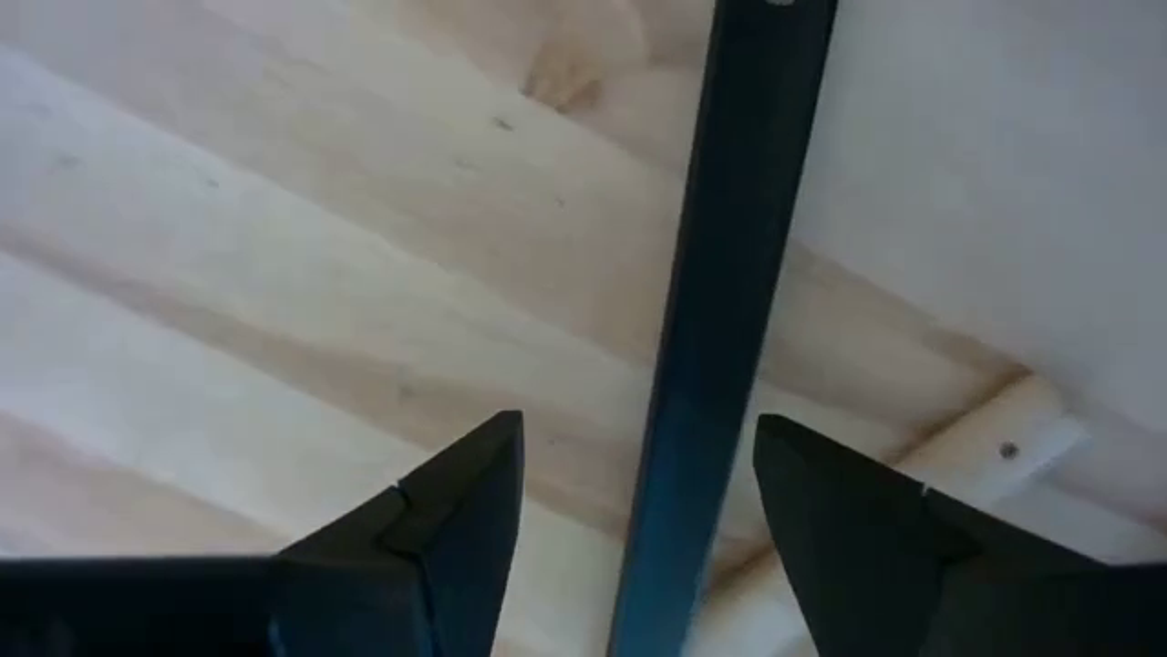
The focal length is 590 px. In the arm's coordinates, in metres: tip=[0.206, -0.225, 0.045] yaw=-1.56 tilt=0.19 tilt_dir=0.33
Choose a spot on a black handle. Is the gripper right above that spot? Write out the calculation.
Black handle: pixel (719, 347)
Going straight down, the gripper lands at: (639, 384)
Error right in the picture ≈ 0.018 m
Error up in the picture ≈ 0.011 m
Picture right, in the arm's axes = (cos(yaw), sin(yaw)) = (cos(-1.56), sin(-1.56)) = (0.011, -1.000)
Picture up, in the arm's axes = (-sin(yaw), cos(yaw)) = (1.000, 0.011)
Move = error right × picture right + error up × picture up = 0.018 × (0.011, -1.000) + 0.011 × (1.000, 0.011) = (0.011, -0.018) m
New position = tip + move = (0.206, -0.225) + (0.011, -0.018) = (0.217, -0.243) m
Length of the move = √(0.011² + (-0.018)²) = 0.021 m
Lined up (within 0.02 m)? 0.021 ≥ 0.02, so no
